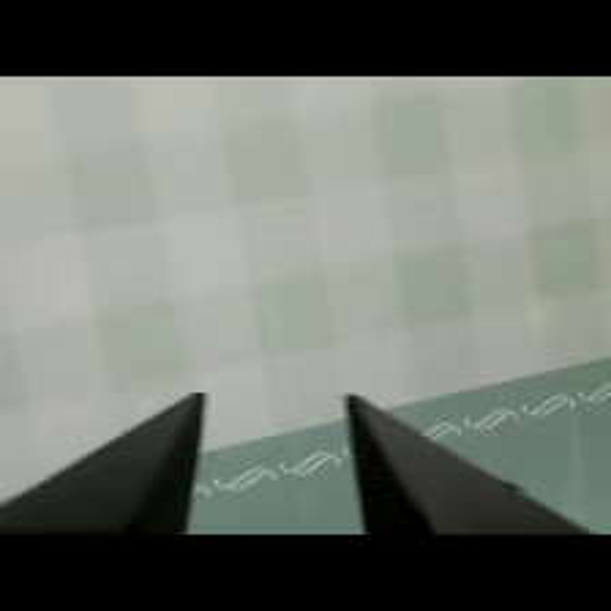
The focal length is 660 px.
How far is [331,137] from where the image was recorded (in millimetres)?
344

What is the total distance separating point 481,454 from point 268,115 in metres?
0.219

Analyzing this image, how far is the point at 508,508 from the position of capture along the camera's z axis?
0.075 metres

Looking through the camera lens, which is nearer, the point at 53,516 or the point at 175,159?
the point at 53,516

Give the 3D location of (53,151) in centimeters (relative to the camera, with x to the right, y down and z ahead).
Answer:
(-11.3, -8.0, 31.9)

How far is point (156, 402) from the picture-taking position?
0.335 m

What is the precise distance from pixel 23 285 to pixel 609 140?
12.94 inches

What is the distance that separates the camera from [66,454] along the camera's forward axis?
32.8 centimetres

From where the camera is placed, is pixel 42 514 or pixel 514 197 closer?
pixel 42 514

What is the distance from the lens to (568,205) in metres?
0.371

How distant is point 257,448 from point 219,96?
0.600 ft

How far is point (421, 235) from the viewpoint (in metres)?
0.357

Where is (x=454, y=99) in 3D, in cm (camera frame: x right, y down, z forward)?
(9.2, -11.7, 35.5)

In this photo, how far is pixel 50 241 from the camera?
32.1 cm

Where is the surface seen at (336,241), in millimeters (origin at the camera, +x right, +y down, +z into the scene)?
(28, -40, 348)

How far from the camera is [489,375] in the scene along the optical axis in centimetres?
36.8

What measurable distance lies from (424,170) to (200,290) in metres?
0.137

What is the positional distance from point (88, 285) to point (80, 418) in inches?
2.65

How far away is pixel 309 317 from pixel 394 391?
0.063 m

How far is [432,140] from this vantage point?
354 millimetres
